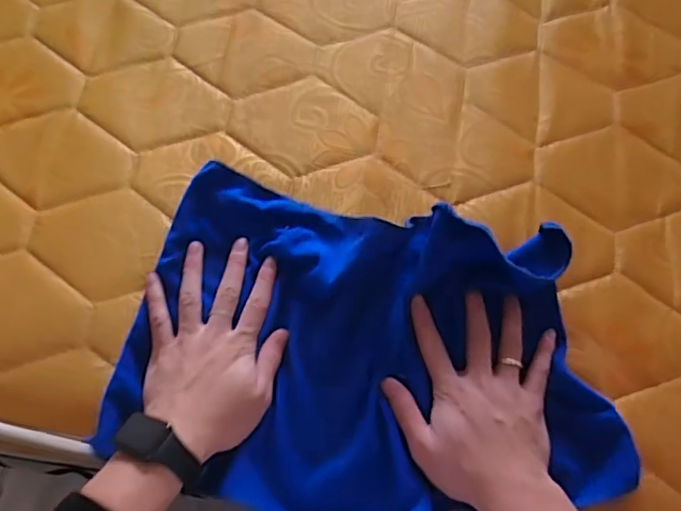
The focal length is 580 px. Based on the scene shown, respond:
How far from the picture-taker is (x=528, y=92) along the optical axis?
0.615 m

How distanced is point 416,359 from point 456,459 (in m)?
0.087

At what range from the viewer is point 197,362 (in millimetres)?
464

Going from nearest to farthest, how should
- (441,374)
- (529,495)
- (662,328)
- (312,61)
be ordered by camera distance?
(529,495) → (441,374) → (662,328) → (312,61)

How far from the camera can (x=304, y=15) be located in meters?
0.627

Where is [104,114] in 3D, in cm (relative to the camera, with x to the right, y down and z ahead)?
(-23.4, -13.9, 56.5)

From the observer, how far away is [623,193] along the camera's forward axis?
1.898 feet

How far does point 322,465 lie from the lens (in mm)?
462

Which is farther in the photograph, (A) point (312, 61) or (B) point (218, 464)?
(A) point (312, 61)

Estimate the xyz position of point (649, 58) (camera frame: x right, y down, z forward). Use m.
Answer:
(0.320, -0.204, 0.649)

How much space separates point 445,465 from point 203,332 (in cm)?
22.3

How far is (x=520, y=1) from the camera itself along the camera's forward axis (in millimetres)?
662

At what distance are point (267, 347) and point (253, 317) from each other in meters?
0.028

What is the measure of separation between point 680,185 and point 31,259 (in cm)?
61.6

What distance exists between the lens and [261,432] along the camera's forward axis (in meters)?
0.467

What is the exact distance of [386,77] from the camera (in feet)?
1.991

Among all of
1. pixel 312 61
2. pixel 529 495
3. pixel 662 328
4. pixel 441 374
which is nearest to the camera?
pixel 529 495

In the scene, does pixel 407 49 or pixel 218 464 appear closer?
pixel 218 464

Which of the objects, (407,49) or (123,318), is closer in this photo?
(123,318)

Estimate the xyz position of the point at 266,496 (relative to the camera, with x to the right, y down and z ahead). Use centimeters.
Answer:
(-6.0, 19.2, 45.1)

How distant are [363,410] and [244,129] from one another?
0.954 ft

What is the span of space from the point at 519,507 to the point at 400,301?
0.183 metres

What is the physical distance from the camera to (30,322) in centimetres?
49.1
